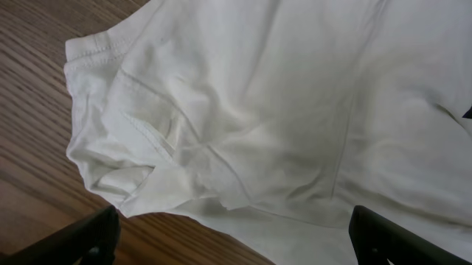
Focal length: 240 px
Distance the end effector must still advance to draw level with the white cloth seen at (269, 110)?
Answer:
Measured along the approach axis, the fingertips are short of the white cloth seen at (269, 110) by 95 millimeters.
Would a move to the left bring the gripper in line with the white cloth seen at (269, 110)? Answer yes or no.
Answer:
No
